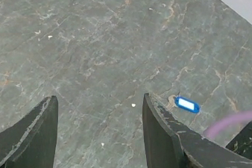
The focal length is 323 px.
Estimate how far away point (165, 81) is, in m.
0.62
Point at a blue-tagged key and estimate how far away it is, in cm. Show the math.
Position in the image: (186, 103)
Edge pixels: (173, 100), (199, 108)
Span in pixels = √((199 − 173)² + (108 − 100)²) = 27 px
Physical span ≈ 4.9 cm
Depth = focal length × physical span ÷ span in pixels = 323 × 4.9 ÷ 27 = 58.6 cm
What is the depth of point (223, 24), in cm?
79.7
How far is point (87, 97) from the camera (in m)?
0.54
